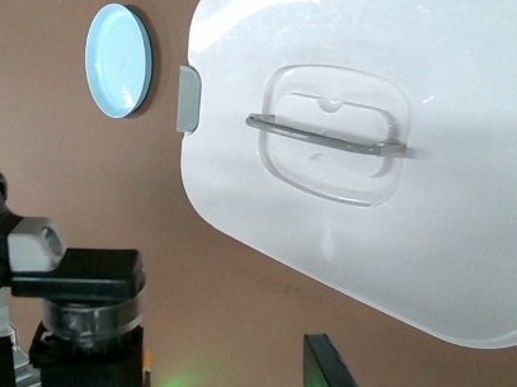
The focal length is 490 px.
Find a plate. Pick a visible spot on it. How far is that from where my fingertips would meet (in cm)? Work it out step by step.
Where the fingertips would meet: pixel (158, 344), depth ≈ 16.4 cm
Plate: pixel (118, 46), depth ≈ 78.3 cm
Ahead = object depth - fingertip depth = 78.3 - 16.4 = 61.9 cm
Right of the fingertips ≈ -10.4 cm
Down from the fingertips ≈ -25.0 cm
Total distance = √(ahead² + right² + down²) = √(61.9² + (-10.4)² + (-25.0)²) = 67.6 cm
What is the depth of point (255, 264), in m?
0.634
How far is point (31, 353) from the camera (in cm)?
16.0
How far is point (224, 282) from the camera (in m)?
0.686
